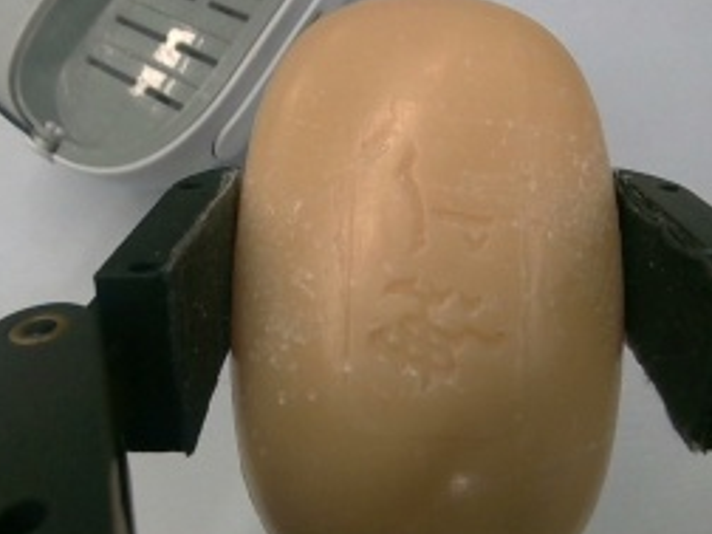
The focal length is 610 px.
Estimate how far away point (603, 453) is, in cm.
8.9
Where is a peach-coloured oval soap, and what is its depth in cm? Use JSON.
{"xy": [428, 252], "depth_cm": 8.2}
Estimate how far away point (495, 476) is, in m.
0.08
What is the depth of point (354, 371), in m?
0.08
